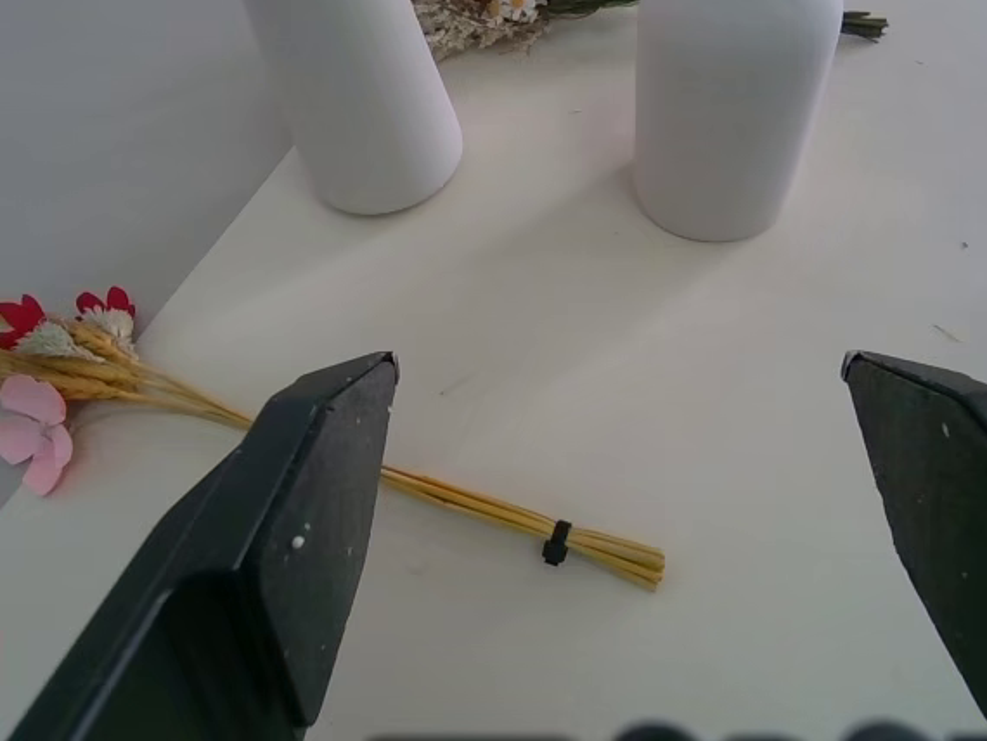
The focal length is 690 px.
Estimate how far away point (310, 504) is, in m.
0.068
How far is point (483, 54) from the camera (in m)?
0.401
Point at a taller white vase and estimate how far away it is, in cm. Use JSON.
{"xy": [740, 12], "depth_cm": 22.4}
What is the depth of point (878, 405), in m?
0.093
